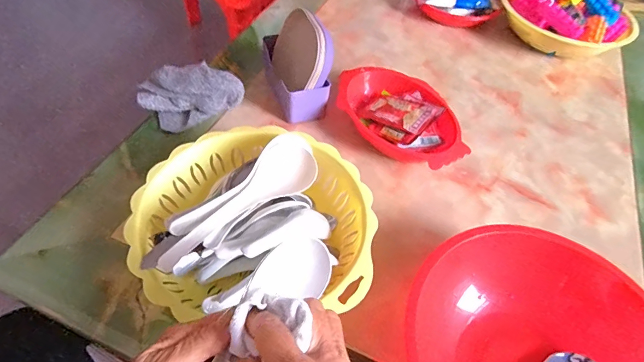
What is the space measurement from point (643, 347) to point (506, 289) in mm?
120

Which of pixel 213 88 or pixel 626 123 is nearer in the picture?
pixel 213 88

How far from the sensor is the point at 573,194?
0.551m

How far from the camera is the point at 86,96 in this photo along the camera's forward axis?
1409mm

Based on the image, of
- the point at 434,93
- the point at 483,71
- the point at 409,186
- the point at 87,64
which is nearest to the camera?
the point at 409,186

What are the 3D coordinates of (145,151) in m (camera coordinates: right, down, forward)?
(-0.240, -0.040, 0.537)

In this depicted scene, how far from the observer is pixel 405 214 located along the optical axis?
0.513 meters

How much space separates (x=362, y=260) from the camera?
38.8cm

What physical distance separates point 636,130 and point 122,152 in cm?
79.1

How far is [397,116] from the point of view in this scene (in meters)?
0.564

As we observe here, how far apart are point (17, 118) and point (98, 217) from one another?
115.6cm

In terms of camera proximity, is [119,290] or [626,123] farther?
[626,123]

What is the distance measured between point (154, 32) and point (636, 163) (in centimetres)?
164.7

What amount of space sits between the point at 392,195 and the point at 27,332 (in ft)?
1.606

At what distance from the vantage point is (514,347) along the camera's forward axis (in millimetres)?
410

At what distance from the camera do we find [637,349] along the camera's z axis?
362 millimetres

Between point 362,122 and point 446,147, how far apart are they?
4.80 inches

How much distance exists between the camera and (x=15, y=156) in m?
1.263

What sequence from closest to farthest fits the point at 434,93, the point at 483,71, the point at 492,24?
the point at 434,93 → the point at 483,71 → the point at 492,24

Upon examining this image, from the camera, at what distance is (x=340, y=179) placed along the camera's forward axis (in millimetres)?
471

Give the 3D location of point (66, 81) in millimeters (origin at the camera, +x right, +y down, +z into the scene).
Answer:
(-927, -362, 1430)

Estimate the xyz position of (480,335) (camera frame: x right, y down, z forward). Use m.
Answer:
(0.166, 0.162, 0.413)

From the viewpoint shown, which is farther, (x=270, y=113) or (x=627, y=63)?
(x=627, y=63)
